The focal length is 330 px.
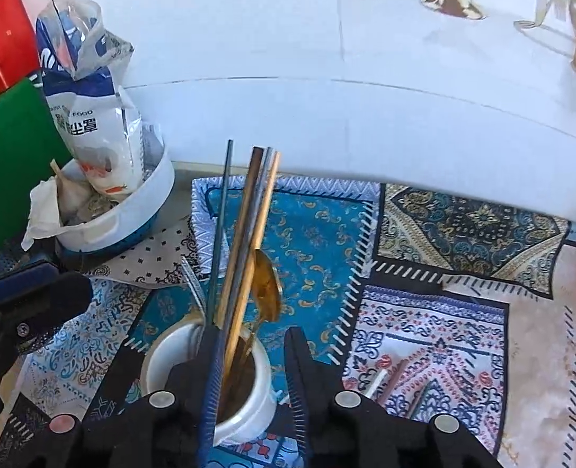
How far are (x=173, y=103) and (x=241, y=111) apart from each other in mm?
94

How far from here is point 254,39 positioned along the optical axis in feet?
0.91

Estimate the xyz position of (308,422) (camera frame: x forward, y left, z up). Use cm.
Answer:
(7.0, -0.6, -4.5)

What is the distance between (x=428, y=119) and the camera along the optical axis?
0.28 m

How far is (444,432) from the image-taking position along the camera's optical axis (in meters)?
0.06

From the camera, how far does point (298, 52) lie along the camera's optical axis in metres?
0.28

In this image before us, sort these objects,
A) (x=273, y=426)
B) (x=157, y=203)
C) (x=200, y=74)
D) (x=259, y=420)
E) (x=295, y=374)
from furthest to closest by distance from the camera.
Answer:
(x=157, y=203) → (x=200, y=74) → (x=273, y=426) → (x=259, y=420) → (x=295, y=374)

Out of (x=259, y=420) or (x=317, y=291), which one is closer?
(x=259, y=420)

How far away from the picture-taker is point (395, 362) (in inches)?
10.97

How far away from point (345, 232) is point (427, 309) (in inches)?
5.26

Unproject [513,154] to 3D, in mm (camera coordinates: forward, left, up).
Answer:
(266, -229, 83)

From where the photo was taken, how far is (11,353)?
70 millimetres

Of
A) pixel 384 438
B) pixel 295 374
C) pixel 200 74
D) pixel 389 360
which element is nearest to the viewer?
pixel 384 438

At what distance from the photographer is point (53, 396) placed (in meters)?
0.27

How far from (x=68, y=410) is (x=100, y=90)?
333mm

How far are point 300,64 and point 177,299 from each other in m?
0.28

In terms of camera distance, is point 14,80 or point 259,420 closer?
point 259,420

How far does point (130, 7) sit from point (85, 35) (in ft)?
0.31

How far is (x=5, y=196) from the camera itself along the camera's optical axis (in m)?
0.32

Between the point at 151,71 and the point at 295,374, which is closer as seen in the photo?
the point at 295,374

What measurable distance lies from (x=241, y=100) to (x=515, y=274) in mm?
375

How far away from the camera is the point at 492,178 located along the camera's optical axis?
0.974 feet

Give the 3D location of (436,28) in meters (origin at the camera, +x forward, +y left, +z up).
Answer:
(0.215, -0.129, 0.172)
